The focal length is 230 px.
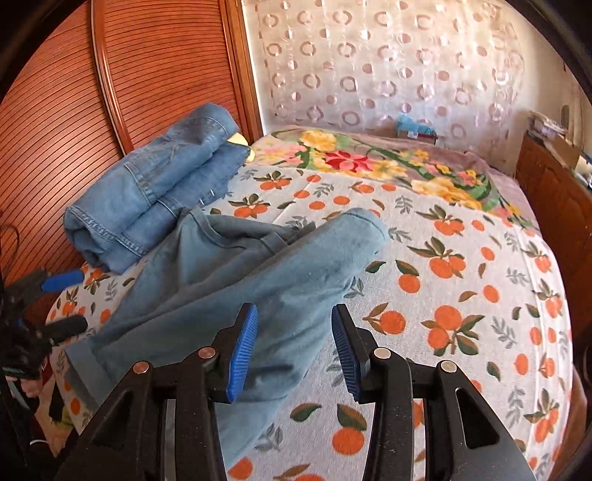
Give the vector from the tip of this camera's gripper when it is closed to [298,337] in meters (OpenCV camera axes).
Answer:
(0.001, 0.017, 0.006)

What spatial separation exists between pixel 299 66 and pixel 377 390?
6.407 feet

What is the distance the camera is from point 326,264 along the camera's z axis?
0.165 metres

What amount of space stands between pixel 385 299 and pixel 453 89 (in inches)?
68.73

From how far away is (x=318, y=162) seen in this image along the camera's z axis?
2.776 feet

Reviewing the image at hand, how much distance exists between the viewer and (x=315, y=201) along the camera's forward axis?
0.255 metres

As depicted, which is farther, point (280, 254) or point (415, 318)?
point (280, 254)

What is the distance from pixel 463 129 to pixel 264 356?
182.3 cm

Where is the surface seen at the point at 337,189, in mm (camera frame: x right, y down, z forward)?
(51, -72, 267)

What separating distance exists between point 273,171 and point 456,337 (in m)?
0.300

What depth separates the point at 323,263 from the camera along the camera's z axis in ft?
0.543

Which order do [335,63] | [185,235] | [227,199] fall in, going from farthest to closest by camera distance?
[335,63] → [227,199] → [185,235]

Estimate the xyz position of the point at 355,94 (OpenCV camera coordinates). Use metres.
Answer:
(0.444, -1.156, 1.387)

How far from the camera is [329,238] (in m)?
0.177

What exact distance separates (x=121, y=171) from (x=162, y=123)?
0.624 metres

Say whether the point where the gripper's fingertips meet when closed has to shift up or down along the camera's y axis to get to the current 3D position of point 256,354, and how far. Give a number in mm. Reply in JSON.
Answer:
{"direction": "down", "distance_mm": 25}

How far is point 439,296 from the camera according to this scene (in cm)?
15.1

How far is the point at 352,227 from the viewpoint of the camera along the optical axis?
0.607 feet

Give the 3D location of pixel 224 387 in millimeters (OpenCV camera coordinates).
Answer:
(-23, 45, 64)

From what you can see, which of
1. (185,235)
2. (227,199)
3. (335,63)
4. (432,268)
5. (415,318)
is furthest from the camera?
(335,63)

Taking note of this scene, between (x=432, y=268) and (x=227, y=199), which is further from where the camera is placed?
(x=227, y=199)

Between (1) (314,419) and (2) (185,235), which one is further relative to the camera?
(2) (185,235)

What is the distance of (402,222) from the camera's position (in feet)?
0.705

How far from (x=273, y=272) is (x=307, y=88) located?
184.6 centimetres

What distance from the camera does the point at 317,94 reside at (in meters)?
1.492

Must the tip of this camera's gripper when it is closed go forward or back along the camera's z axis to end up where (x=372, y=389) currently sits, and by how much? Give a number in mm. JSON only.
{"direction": "back", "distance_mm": 65}

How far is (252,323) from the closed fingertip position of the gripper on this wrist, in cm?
3.1
